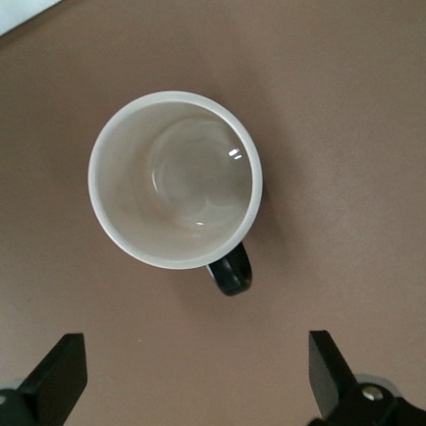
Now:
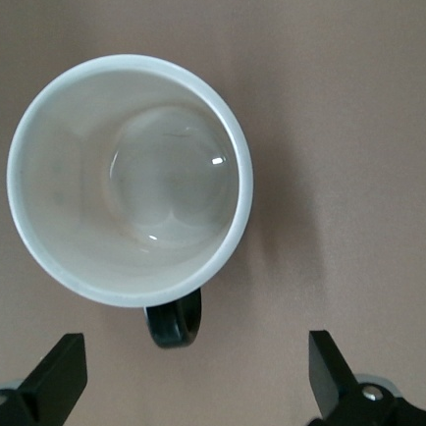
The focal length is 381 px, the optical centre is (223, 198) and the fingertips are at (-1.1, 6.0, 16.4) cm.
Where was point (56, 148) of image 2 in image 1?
[115, 173]
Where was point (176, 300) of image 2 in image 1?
[227, 256]
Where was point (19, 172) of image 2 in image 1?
[98, 195]
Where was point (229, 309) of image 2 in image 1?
[273, 264]
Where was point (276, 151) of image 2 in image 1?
[273, 130]
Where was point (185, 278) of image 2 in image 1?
[227, 240]
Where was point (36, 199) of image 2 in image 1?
[113, 211]
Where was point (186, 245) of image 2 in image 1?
[226, 222]
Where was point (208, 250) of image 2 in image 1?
[240, 219]
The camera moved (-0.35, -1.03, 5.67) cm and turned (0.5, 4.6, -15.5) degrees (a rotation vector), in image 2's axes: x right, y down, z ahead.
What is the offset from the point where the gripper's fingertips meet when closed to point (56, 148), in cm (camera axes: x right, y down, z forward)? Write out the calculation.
In image 1: (115, 173)
Lens distortion: small
With the camera's turn undone = (115, 173) rotated by (-0.5, -4.6, 15.5) degrees = (92, 143)
Disparity in x = 92 - 56 = 36 px
Pixels from centre = 92 - 223 = -131 px
Depth = (focal length * move right - pixels from centre * move ahead) / disparity = (381 * (-0.35) - (-131) * 5.67) / 36 = (-133.35 - (-742.77)) / 36 = 609.42 / 36 = 16.9 cm
Right of the camera = (x - centre x) * depth / focal length = (56 - 223) * 16.9 / 381 = -7.4 cm
Down from the camera = (y - centre y) * depth / focal length = (148 - 198) * 16.9 / 381 = -2.2 cm
Offset = (right, down, depth) - fingertips = (-7.4, -2.2, 16.9) - (-1.1, 6.0, 16.4) = (-6.3, -8.2, 0.5) cm
Would the fingertips close on that exact spot? no
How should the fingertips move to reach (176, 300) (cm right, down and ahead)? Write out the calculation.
In image 1: (227, 256)
Lens distortion: small
With the camera's turn undone = (227, 256) rotated by (-0.5, -4.6, 15.5) degrees = (181, 254)
Disparity in y = 254 - 300 = -46 px
Pixels from centre = 254 - 198 = 56 px
Depth = (focal length * move down - pixels from centre * move ahead) / disparity = (381 * (-1.03) - 56 * 5.67) / (-46) = (-392.43 - 317.52) / (-46) = -709.95 / (-46) = 15.4 cm
Right of the camera = (x - centre x) * depth / focal length = (176 - 223) * 15.4 / 381 = -1.9 cm
Down from the camera = (y - centre y) * depth / focal length = (300 - 198) * 15.4 / 381 = 4.1 cm
Offset = (right, down, depth) - fingertips = (-1.9, 4.1, 15.4) - (-1.1, 6.0, 16.4) = (-0.8, -1.9, -1.0) cm
Would the fingertips close on that exact spot? no
